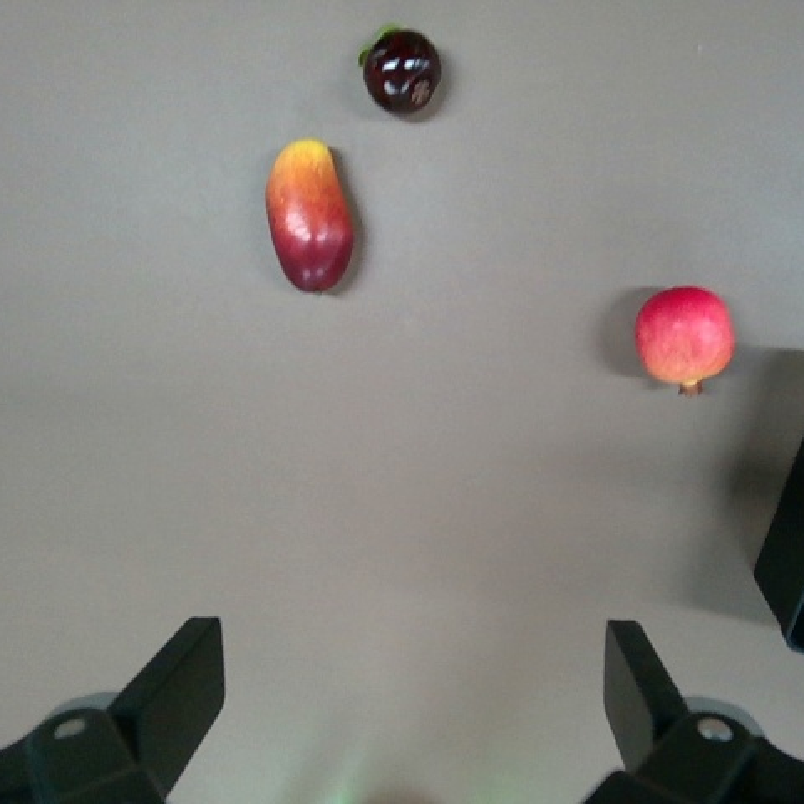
What is the remaining forward travel for the fingers to reach the pomegranate seen at (685, 335)?
roughly 33.6 cm

which way to nudge the arm for the pomegranate seen at (685, 335), left or right
right

camera view, up or down, to get the fingers pointed at the pomegranate seen at (685, 335)
up

